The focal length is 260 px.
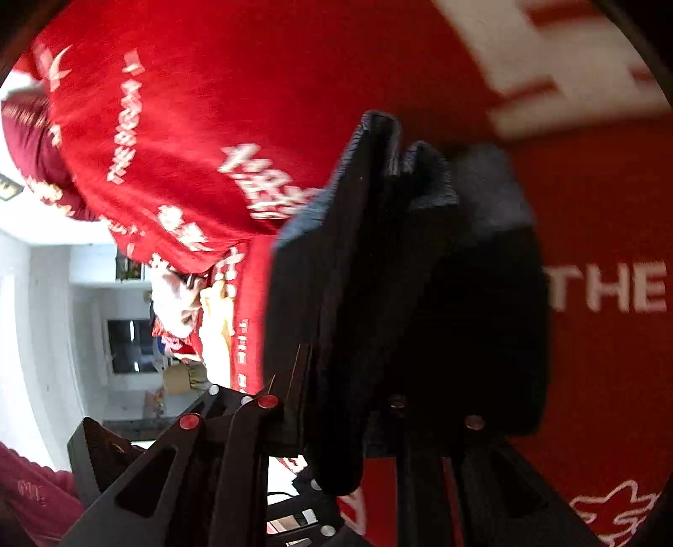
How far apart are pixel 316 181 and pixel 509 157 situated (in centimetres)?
17.7

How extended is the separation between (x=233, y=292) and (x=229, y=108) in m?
0.501

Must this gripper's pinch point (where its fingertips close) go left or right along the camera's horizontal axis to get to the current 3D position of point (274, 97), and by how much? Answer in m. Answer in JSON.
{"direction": "left", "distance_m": 0.044}

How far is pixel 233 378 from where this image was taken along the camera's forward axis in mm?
577

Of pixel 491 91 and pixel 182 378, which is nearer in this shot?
pixel 491 91

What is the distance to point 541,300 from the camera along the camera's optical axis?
0.335 ft

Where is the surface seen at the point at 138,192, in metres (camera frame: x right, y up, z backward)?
(-0.358, 0.176, -0.359)

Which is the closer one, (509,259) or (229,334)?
(509,259)

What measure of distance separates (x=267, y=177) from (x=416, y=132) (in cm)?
18.0

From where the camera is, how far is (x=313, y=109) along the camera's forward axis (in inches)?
6.21

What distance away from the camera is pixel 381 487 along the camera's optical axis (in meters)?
0.193

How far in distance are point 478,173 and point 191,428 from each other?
188 mm

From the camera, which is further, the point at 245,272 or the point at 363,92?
the point at 245,272

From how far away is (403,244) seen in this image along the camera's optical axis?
11.2 cm

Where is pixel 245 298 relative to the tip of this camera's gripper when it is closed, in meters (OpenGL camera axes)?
(-0.185, 0.012, -0.409)

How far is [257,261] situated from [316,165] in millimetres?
328

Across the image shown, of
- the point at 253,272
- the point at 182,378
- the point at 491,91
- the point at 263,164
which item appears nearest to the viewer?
the point at 491,91

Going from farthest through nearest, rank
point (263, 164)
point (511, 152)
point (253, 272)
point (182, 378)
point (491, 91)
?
point (182, 378) > point (253, 272) > point (263, 164) > point (511, 152) > point (491, 91)

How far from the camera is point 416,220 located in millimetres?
112

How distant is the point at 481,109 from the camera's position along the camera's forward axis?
0.110m

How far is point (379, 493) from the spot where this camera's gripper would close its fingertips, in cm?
18.7

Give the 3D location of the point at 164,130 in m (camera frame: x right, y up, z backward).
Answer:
(-0.201, 0.189, -0.222)

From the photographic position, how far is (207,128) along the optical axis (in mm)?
208

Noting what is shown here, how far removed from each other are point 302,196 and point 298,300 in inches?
4.67

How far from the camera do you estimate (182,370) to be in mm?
2679

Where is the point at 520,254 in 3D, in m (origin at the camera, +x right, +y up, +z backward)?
(0.100, 0.017, -0.110)

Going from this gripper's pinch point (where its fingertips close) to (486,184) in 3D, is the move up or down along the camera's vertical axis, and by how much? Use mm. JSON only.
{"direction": "up", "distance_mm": 98}
